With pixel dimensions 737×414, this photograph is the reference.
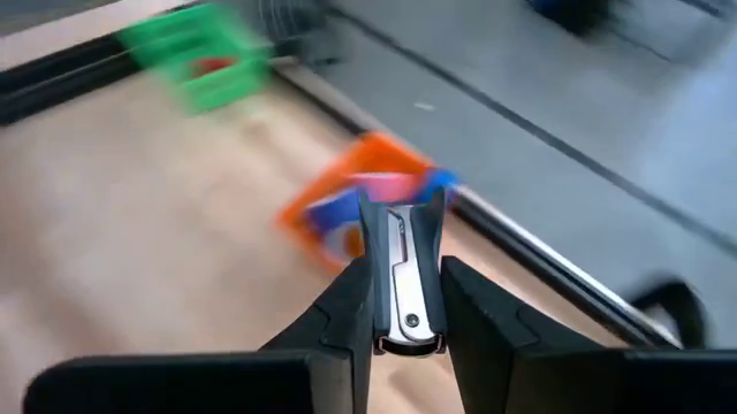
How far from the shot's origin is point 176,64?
516mm

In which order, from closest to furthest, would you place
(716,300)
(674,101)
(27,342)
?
1. (27,342)
2. (716,300)
3. (674,101)

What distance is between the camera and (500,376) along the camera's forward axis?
0.06 meters

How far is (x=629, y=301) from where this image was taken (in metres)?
0.40

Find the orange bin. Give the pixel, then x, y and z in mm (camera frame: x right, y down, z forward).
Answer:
(344, 219), at (-26, 10, 327)

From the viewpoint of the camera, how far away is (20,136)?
16.93 inches

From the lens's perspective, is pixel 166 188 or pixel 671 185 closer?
pixel 166 188

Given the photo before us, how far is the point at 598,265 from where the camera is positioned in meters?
1.41

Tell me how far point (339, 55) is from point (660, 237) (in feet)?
5.51

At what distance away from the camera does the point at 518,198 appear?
5.104 feet

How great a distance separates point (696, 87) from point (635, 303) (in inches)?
98.38

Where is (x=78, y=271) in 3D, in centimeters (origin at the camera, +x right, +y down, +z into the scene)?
(-27.9, 6.1, 34.8)

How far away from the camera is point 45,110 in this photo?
45.7 cm

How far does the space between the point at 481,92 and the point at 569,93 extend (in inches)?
19.77

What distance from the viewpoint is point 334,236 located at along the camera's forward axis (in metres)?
0.34

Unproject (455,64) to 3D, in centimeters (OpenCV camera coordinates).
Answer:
(44.4, -78.9, 206.6)

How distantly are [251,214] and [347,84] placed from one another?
5.278 feet

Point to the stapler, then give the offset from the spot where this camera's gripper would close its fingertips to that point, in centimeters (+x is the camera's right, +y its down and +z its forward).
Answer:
(402, 301), offset (-0.3, 0.6, -1.2)

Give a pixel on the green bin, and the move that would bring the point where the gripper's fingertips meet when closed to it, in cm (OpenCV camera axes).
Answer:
[192,52], offset (-27.5, -24.3, 42.8)
